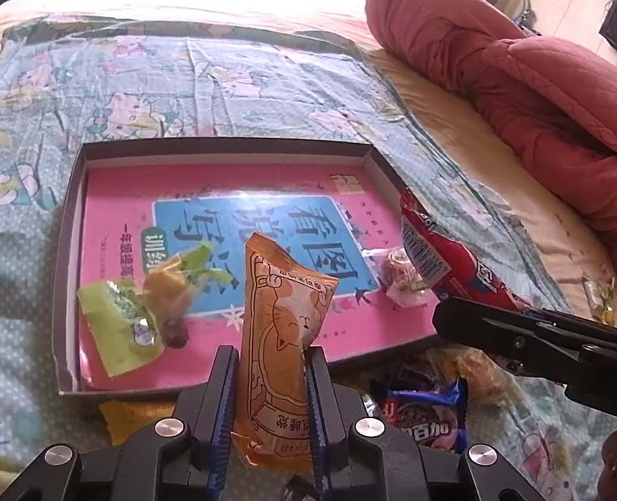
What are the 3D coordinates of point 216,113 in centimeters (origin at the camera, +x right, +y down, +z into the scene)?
(-10.6, -16.5, 40.7)

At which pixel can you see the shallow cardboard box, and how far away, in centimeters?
(69, 259), 21.0 centimeters

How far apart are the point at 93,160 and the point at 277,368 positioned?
280 millimetres

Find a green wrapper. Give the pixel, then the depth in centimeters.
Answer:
(120,325), 18.6 centimeters

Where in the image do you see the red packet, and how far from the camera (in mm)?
(443,247), 154 mm

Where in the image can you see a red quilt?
(549, 92)

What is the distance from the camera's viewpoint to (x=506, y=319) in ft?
0.444

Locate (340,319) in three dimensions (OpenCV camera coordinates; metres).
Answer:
(0.023, 0.050, 0.261)

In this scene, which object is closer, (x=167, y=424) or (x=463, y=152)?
(x=167, y=424)

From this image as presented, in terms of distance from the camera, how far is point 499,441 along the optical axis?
0.227 metres

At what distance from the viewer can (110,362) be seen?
170mm

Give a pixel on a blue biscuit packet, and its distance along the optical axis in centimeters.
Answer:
(424,414), 20.2 centimeters

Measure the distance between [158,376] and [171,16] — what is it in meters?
0.697

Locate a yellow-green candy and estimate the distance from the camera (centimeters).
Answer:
(176,280), 20.8 centimeters

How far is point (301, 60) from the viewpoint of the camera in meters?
0.592

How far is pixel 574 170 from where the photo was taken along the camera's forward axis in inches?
21.76

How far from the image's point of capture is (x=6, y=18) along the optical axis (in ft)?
1.481

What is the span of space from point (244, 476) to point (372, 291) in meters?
0.169

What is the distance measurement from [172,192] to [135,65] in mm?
283

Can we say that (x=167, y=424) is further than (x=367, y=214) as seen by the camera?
No

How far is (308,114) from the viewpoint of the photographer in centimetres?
46.7

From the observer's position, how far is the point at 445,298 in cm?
15.6
